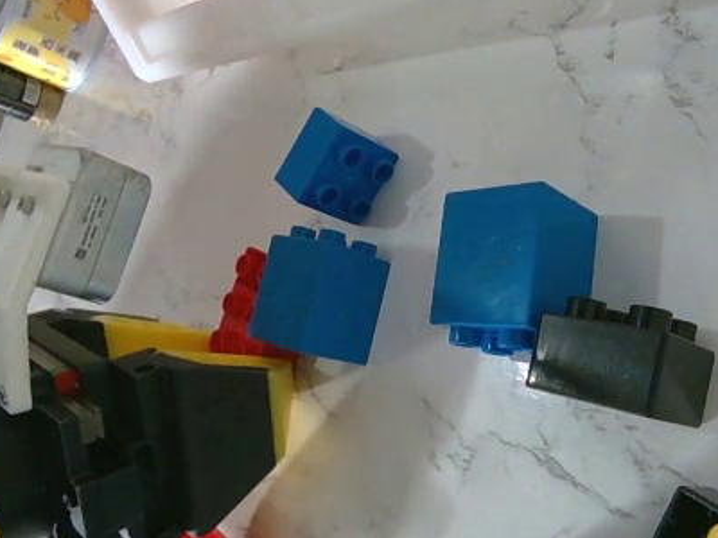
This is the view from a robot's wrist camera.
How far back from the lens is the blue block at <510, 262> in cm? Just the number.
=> 18.3
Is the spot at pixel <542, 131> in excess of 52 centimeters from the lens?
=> No
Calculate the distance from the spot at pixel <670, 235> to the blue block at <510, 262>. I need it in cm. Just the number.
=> 4.4
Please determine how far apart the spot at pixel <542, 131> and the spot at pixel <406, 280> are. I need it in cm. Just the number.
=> 6.8
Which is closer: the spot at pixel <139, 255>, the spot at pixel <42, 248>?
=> spot at pixel <42, 248>
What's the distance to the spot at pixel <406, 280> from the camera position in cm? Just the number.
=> 24.9
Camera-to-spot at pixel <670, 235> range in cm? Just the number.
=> 18.8
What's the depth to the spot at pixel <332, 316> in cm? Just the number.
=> 24.0
